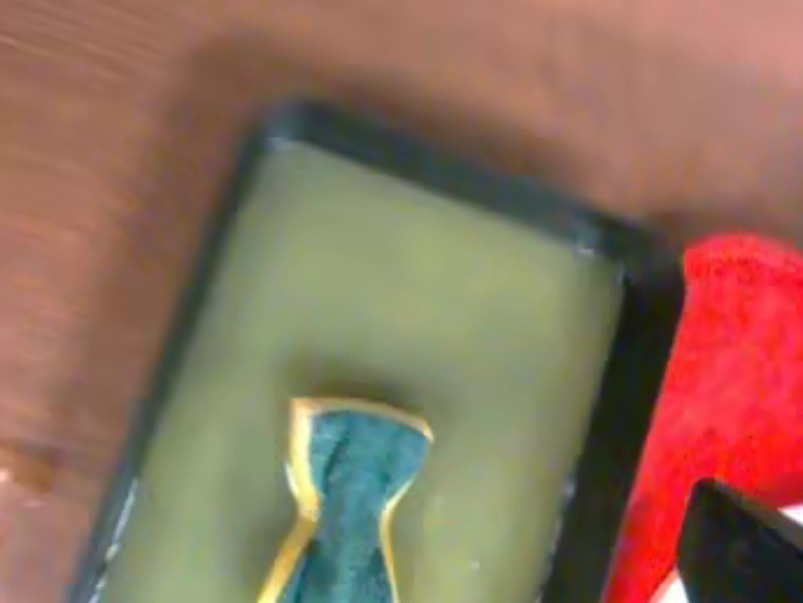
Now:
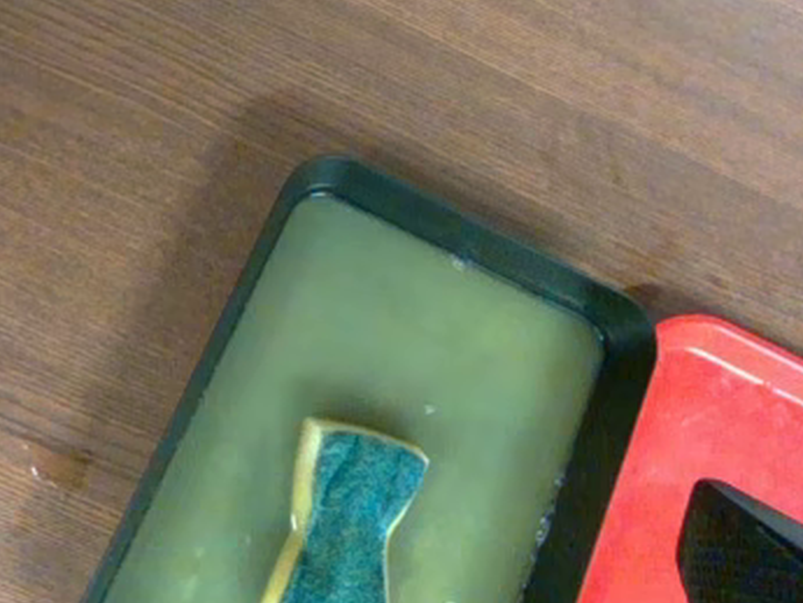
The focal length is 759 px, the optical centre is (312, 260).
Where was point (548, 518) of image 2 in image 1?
[571, 484]
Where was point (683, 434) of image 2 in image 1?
[721, 372]
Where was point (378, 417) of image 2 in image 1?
[372, 389]
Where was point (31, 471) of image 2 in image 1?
out of view
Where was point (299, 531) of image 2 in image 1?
[304, 518]
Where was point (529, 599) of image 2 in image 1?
[556, 571]
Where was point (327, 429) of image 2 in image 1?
[315, 411]
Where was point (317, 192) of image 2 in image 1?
[285, 140]
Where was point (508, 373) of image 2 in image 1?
[518, 324]
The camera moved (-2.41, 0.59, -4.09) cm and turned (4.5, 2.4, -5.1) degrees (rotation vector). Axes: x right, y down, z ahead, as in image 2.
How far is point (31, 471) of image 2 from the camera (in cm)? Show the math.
Same point in image 1: out of view, so can't triangulate
Depth by eye ≈ 33.1 cm
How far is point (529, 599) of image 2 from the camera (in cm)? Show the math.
Same point in image 1: (556, 571)
Lens distortion: small
Corrected for the turn = (556, 571) rotated by (-4.5, -2.4, 5.1) degrees = (498, 659)
Shift in y = 659 - 599 = 60 px
Pixels from centre = 659 - 260 = 399 px
Depth = (focal length * move down - pixels from centre * move ahead) / shift = (759 * 0.59 - 399 * (-4.09)) / 60 = (447.81 - (-1631.91)) / 60 = 2079.72 / 60 = 34.7 cm
